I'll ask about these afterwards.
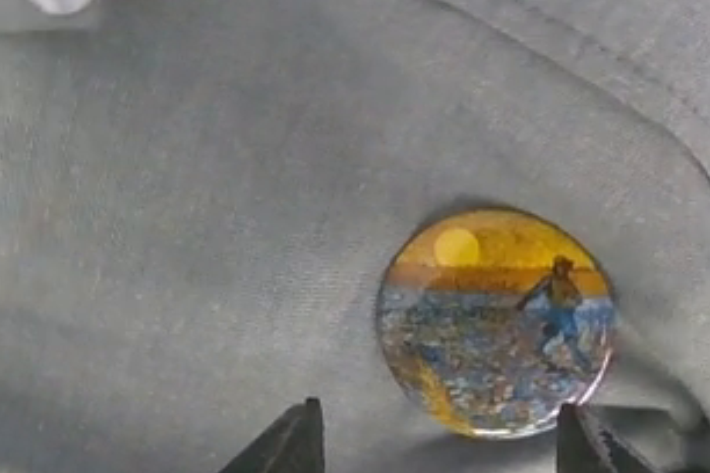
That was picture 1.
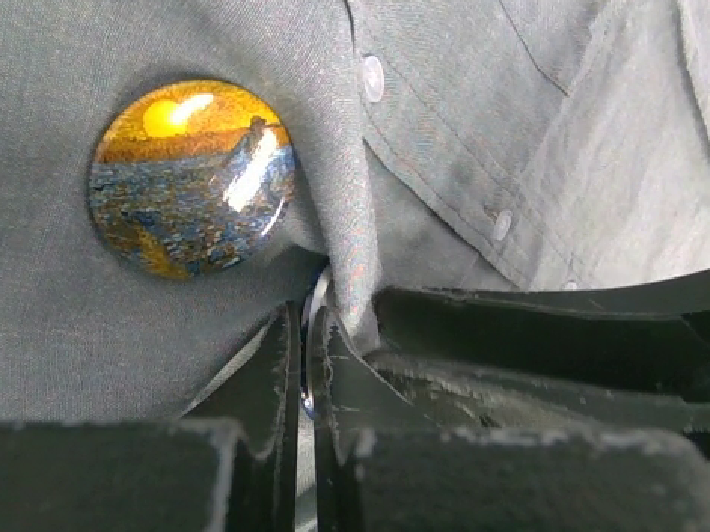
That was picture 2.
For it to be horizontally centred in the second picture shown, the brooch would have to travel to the right.
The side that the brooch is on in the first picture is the right.
